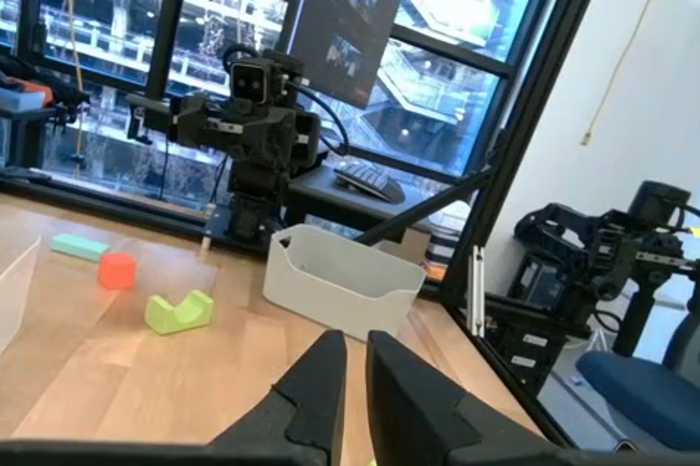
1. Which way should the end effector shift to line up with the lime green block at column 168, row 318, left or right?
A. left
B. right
A
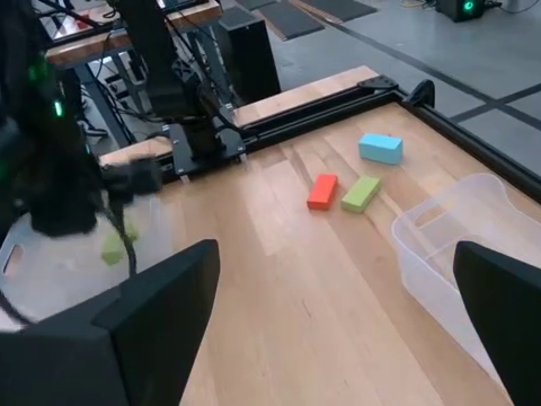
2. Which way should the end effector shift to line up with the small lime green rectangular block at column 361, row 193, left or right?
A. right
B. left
A
